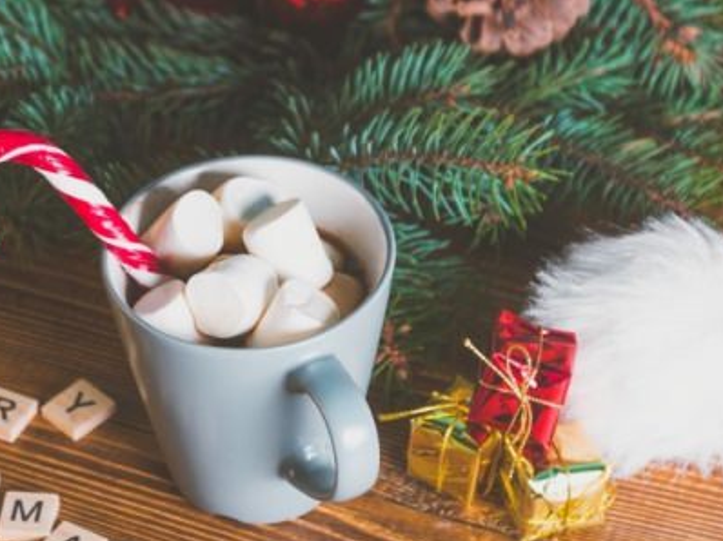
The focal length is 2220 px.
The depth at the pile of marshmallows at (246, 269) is 29 inches.
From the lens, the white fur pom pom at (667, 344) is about 31 inches away.
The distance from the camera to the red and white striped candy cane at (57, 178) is 30 inches.
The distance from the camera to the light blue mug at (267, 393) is 29 inches.
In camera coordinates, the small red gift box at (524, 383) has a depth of 30 inches.
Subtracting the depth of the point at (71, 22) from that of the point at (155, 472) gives -6 inches.
